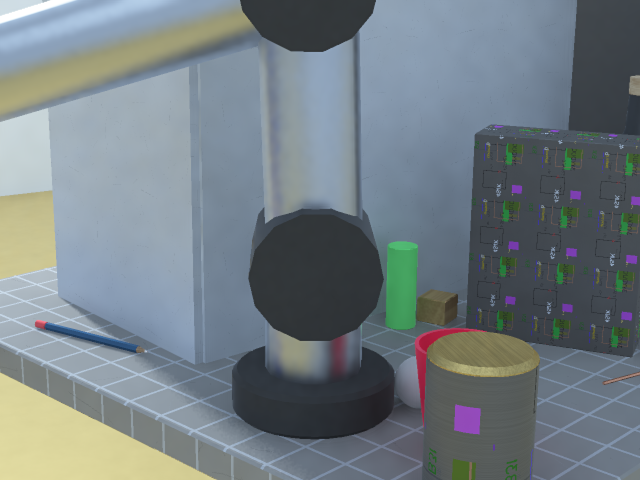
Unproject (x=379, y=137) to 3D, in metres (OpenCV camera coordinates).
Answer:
(0.058, -0.099, 1.095)

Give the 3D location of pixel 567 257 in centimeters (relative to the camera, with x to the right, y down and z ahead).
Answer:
(22.7, 1.6, 103.5)

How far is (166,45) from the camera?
0.820 m

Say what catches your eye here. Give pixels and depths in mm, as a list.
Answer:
- block (437, 307): 1110 mm
- cylinder (401, 285): 1087 mm

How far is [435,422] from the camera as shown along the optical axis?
0.738 m

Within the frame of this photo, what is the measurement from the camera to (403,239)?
3.764 ft

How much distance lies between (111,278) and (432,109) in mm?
360

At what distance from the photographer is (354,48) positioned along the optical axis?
0.828 m

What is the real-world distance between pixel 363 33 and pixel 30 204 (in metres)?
3.668

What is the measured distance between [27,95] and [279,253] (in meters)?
0.223

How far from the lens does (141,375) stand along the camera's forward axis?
3.221 ft

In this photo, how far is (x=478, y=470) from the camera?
728 millimetres

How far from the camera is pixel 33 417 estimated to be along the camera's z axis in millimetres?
2563

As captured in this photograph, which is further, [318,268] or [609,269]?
[609,269]

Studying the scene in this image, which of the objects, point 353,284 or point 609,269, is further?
point 609,269

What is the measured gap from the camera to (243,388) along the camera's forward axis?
878mm

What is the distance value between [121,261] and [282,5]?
382 millimetres

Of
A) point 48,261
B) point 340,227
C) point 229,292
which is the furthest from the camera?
point 48,261
